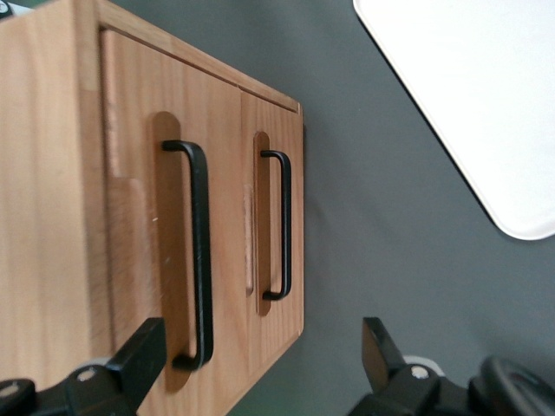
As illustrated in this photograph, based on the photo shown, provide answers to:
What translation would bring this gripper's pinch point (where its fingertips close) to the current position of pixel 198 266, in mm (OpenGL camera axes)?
(-48, 13, -76)

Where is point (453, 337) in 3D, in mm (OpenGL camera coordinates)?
(214, -161, -413)

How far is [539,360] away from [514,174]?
212mm

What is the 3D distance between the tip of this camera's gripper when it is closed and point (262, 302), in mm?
231

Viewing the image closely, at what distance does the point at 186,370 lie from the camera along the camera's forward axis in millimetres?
244

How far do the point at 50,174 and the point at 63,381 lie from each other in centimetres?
14.5

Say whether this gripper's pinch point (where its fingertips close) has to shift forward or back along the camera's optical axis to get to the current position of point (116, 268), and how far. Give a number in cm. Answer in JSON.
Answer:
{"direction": "forward", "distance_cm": 5.3}

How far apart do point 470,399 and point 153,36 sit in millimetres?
265

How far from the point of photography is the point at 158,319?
0.138 metres

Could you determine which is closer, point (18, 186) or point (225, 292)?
point (18, 186)

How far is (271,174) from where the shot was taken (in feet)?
1.281

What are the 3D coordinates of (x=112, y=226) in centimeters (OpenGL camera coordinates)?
(-10.4, -1.1, -20.5)

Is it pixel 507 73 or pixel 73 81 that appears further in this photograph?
pixel 507 73

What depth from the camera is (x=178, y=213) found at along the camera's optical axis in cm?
25.3

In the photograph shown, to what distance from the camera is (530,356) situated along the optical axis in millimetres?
379

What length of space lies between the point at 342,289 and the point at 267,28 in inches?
15.60

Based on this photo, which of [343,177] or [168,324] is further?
[343,177]

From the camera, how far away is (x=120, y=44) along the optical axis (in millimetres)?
206

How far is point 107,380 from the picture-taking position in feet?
0.329

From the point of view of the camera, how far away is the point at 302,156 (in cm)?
47.6

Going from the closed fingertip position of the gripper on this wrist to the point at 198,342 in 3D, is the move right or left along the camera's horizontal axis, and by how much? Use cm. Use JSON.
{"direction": "left", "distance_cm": 5.0}

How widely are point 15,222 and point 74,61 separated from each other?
0.385 feet

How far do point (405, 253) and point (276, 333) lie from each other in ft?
0.634

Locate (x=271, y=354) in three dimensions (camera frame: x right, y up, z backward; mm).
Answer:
(-12, -178, -404)

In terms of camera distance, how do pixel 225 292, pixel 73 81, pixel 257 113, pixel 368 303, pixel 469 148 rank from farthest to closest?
pixel 368 303
pixel 469 148
pixel 257 113
pixel 225 292
pixel 73 81

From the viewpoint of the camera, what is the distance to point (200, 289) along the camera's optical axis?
9.12 inches

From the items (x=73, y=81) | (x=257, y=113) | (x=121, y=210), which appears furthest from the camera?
(x=257, y=113)
